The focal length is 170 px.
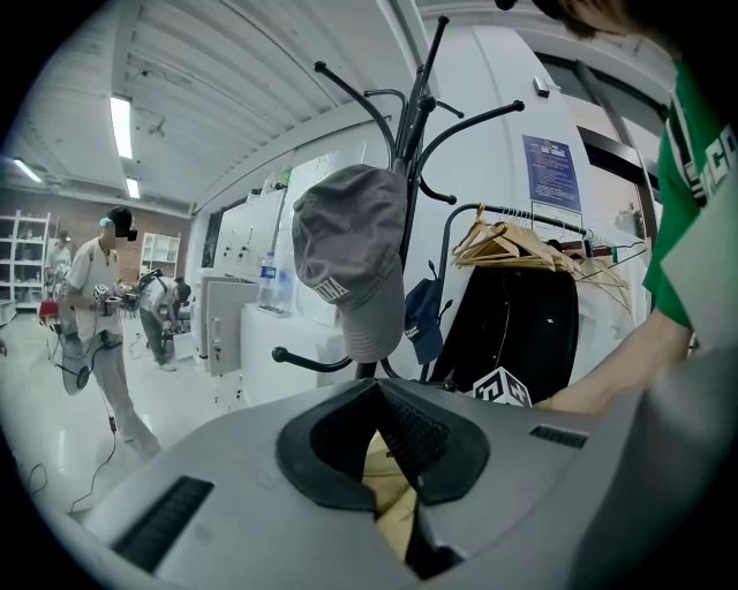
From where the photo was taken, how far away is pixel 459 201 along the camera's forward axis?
777 millimetres

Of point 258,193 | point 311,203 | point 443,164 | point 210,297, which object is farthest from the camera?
point 258,193

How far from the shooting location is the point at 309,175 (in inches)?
25.23

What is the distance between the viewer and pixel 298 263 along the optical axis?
0.678 feet

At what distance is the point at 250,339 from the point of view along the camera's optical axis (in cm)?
61.5

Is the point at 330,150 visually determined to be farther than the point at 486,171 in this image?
Yes

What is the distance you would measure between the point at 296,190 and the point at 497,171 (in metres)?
1.017

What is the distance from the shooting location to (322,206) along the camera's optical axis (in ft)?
0.651

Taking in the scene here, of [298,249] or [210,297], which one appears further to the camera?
[210,297]

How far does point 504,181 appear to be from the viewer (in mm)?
672

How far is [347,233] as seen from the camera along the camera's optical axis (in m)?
0.204

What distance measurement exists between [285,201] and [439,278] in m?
0.764

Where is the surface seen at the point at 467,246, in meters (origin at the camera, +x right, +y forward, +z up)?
(0.404, 0.663, 0.205)

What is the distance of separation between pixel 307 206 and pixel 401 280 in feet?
0.480

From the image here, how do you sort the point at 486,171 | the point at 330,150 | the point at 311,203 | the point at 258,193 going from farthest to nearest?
the point at 330,150 → the point at 258,193 → the point at 486,171 → the point at 311,203

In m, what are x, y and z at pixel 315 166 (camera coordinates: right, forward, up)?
(-0.239, 0.627, 0.549)

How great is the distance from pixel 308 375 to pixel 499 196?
1117 mm

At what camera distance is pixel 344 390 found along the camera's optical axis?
0.092 meters

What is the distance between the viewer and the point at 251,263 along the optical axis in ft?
2.589

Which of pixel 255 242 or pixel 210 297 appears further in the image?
pixel 255 242

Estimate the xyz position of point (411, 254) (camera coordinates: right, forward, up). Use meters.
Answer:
(0.205, 0.875, 0.211)

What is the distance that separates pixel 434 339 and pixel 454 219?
2.063 ft

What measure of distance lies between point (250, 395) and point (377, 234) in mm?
896
